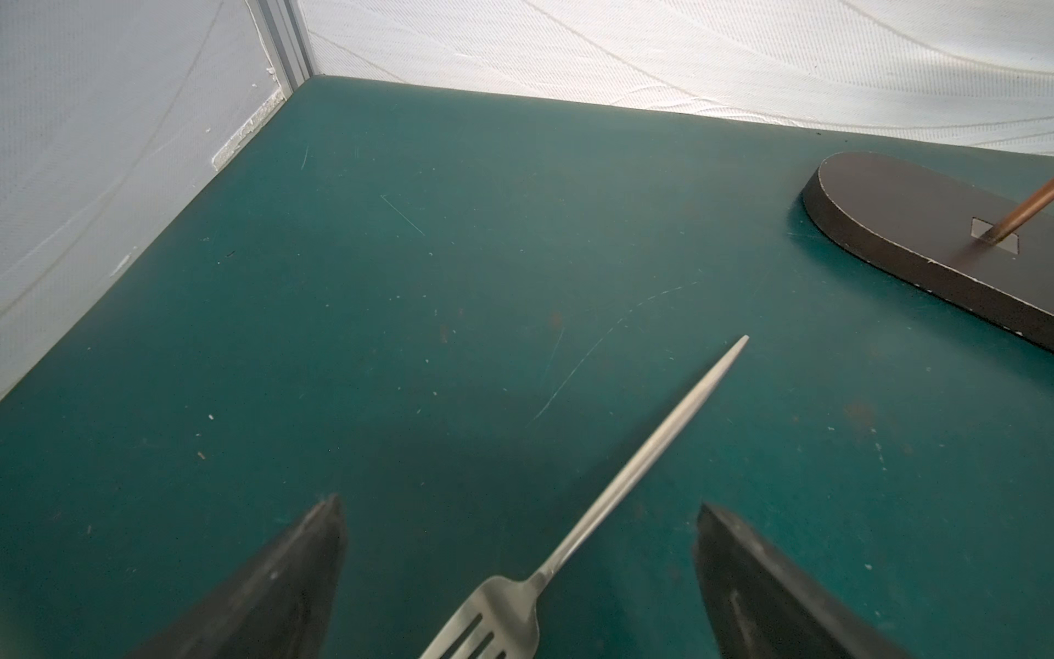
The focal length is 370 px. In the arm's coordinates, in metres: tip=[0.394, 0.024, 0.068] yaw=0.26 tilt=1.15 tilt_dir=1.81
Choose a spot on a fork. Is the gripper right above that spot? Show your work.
Fork: pixel (492, 627)
Where the gripper would land: (514, 565)
Error right in the image ≈ -0.008 m
Error up in the image ≈ -0.018 m
Image right, in the arm's axes = (cos(yaw), sin(yaw)) = (cos(0.26), sin(0.26)) = (0.966, 0.257)
Image up, in the arm's axes = (-sin(yaw), cos(yaw)) = (-0.257, 0.966)
Move = error right · image right + error up · image up = -0.008 · (0.966, 0.257) + (-0.018) · (-0.257, 0.966) = (-0.003, -0.019) m
Goal = tip + move = (0.394, 0.024) + (-0.003, -0.019) = (0.391, 0.005) m
Distance to move = √((-0.003)² + (-0.019)²) = 0.019 m
Lined up (within 0.02 m)? 0.019 < 0.02, so yes
